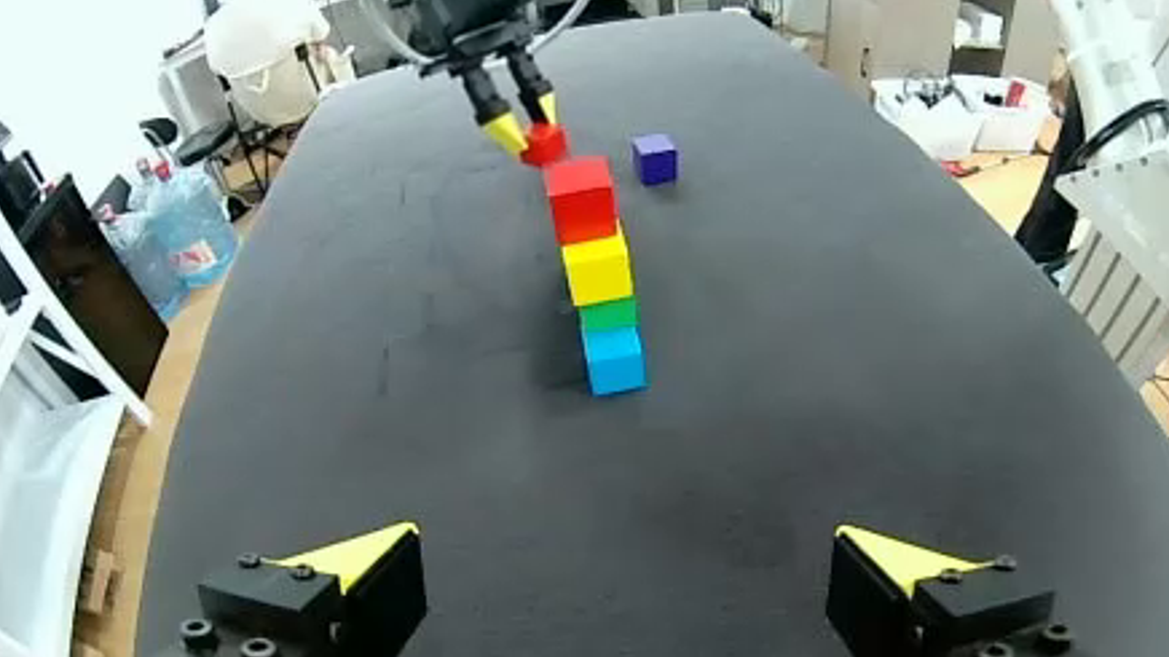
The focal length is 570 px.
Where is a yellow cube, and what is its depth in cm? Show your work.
Pixel: (601, 277)
Opposite edges: (566, 275), (629, 261)
Apparent span = sqrt((629 - 566)^2 + (275 - 261)^2) = 65 px
Real span: about 3.1 cm
Depth = focal length * real span / apparent span = 570 * 3.1 / 65 = 27.2 cm
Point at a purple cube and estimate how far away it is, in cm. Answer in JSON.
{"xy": [655, 154], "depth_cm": 44.8}
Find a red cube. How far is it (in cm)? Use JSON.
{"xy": [577, 183], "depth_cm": 26.3}
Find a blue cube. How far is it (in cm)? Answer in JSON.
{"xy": [612, 349], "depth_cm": 30.7}
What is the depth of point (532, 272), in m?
0.40
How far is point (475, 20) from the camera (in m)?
0.39
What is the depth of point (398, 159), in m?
0.55
